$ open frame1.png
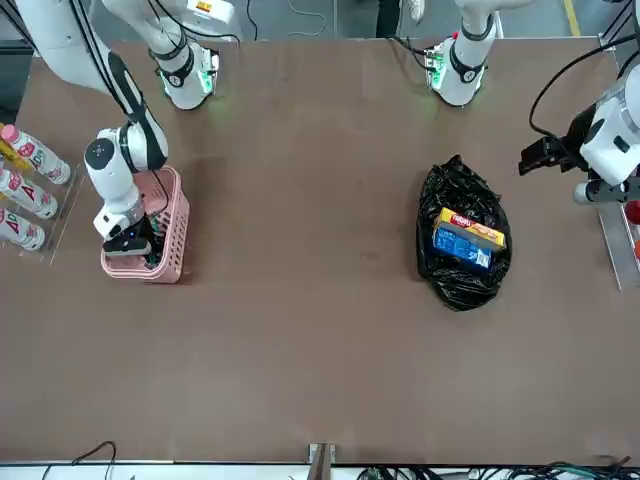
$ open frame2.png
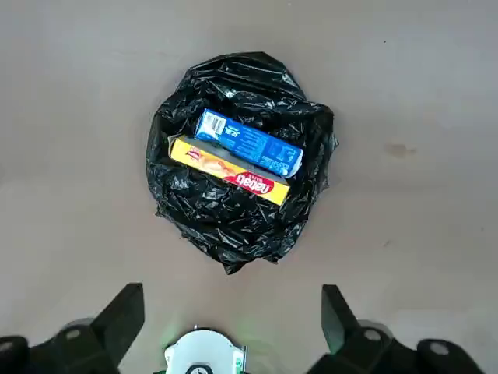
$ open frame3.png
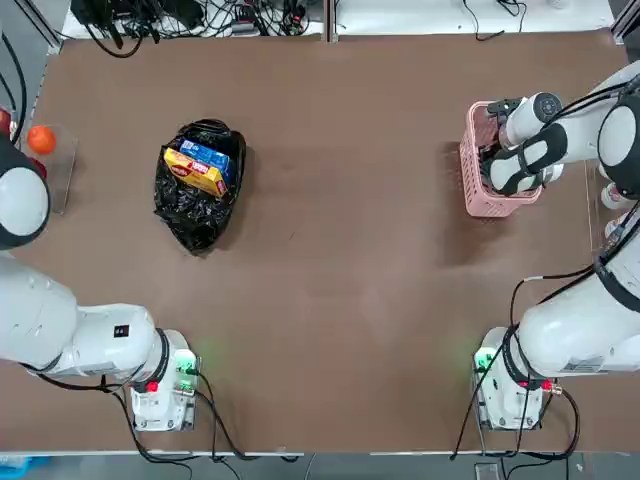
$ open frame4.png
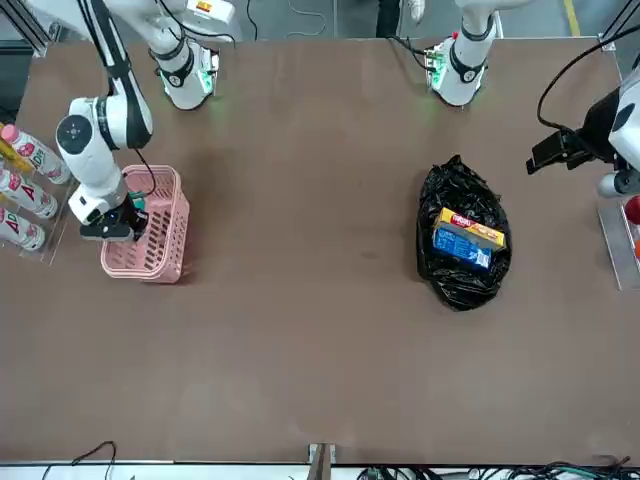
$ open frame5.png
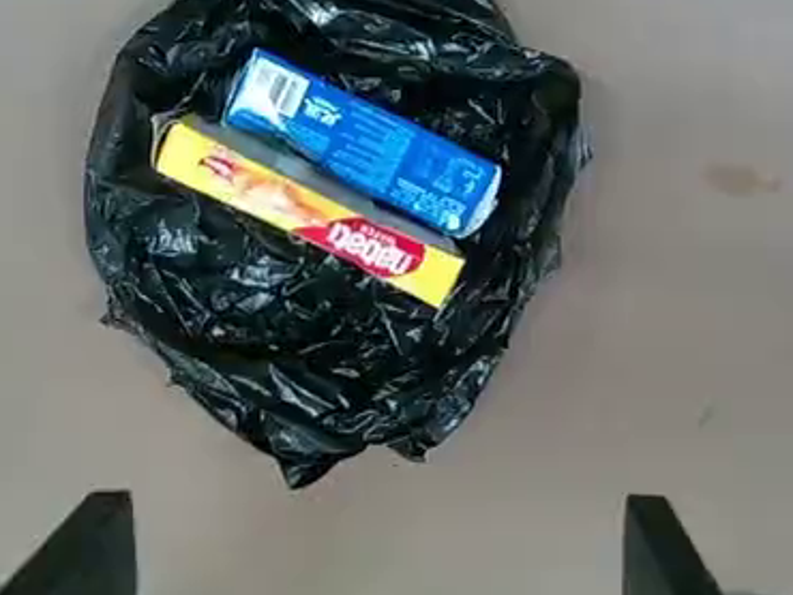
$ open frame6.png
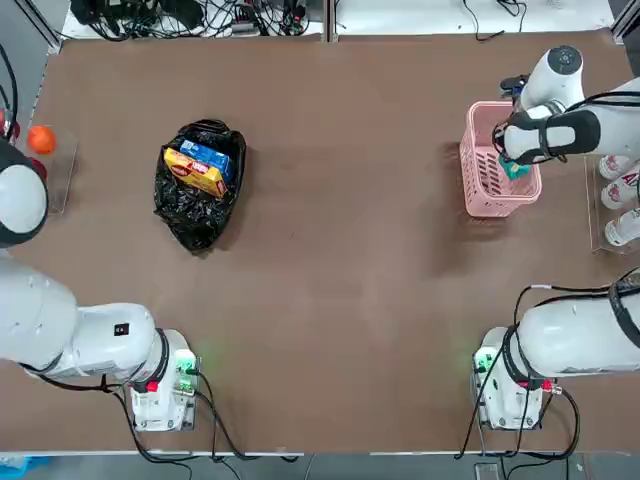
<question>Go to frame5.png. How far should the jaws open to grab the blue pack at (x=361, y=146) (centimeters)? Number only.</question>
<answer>5.1</answer>
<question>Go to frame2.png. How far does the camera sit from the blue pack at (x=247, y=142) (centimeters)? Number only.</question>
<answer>50.0</answer>
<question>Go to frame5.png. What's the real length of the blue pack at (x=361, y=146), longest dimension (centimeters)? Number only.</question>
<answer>18.5</answer>
